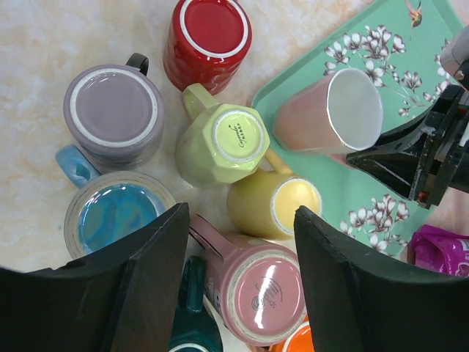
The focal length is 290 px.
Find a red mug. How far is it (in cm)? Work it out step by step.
Position in the image: (209, 37)
Endpoints: (167, 40), (248, 50)
Size in pixels = √((248 − 167)² + (50 − 40)²) = 82 px
Actual size ≈ 8.4 cm
Depth = focal length × actual size ÷ size in pixels = 290 × 8.4 ÷ 82 = 29.7 cm
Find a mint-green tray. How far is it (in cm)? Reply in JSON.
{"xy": [360, 207], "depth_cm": 41.5}
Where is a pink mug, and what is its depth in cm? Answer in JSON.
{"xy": [253, 279], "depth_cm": 23.8}
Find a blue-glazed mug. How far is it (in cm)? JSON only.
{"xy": [116, 203], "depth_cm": 21.4}
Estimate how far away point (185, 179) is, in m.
0.339
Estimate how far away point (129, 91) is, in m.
0.250
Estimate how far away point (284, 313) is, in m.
0.245
